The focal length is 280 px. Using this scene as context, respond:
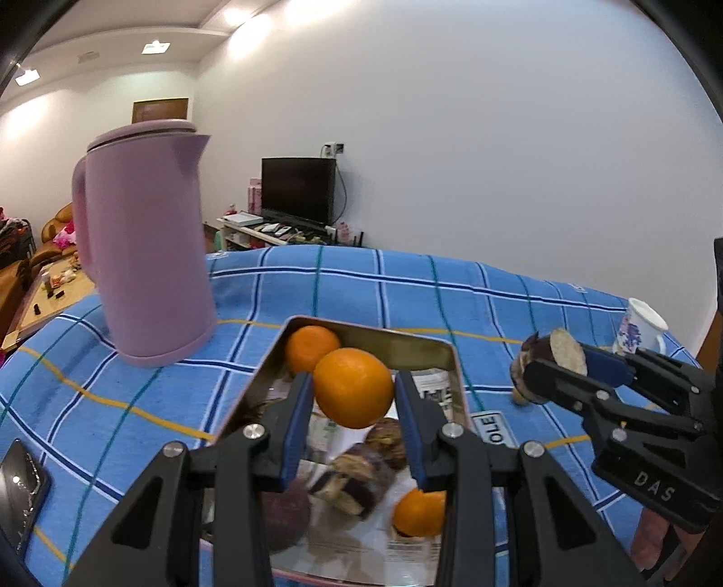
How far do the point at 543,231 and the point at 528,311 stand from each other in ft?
3.368

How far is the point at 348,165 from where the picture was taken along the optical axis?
1.611m

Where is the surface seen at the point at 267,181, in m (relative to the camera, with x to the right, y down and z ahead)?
(-0.677, -0.991, 1.917)

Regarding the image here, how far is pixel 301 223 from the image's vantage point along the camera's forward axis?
1822mm

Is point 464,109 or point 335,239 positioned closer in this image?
point 464,109

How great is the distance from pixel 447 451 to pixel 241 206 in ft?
9.511

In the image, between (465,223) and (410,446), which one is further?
(465,223)

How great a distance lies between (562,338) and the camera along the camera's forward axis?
0.122 metres

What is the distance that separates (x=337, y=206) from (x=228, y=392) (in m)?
1.722

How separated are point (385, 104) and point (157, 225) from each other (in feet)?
5.357

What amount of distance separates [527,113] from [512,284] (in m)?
1.190

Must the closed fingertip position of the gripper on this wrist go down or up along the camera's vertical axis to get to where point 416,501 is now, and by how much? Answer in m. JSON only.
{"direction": "down", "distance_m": 0.072}

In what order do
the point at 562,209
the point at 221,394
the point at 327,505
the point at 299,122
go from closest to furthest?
the point at 327,505 → the point at 221,394 → the point at 562,209 → the point at 299,122

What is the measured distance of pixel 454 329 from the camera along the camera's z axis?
1.024 ft

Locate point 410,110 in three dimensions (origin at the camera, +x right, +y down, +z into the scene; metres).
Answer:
(0.313, -1.108, 1.233)

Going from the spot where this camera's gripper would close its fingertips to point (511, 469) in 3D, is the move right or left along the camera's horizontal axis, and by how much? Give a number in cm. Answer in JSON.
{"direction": "right", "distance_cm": 4.6}

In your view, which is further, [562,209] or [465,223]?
[465,223]

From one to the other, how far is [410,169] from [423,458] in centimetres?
157.0

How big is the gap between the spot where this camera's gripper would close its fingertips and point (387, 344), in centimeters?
12.0

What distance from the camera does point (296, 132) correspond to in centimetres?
176.9

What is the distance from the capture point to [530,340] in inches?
5.30

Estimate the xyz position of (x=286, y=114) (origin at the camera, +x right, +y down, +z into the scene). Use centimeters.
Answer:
(-53.8, -155.1, 175.8)

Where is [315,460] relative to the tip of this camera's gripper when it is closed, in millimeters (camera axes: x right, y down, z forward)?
(-26, 70, 38)

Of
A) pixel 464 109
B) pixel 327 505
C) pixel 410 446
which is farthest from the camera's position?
pixel 464 109

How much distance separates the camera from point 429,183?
1.344 metres

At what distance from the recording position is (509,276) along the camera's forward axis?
0.379 metres

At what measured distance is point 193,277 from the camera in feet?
0.774
